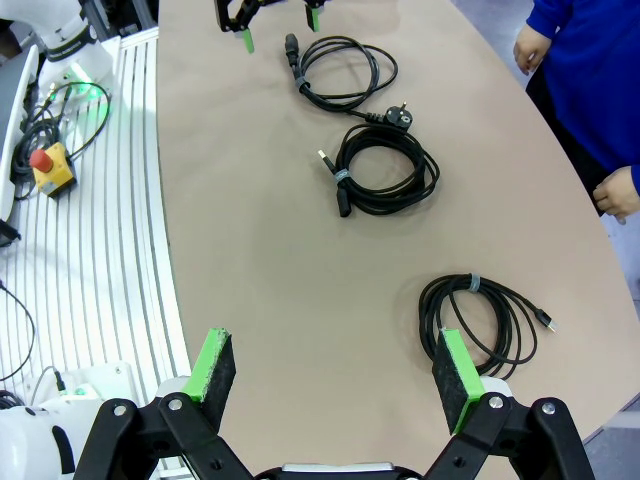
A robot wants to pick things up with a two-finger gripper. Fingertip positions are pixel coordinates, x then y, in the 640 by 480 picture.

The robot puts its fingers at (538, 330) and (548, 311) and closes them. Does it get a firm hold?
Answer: Yes

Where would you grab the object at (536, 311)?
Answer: [[536, 328], [544, 307]]

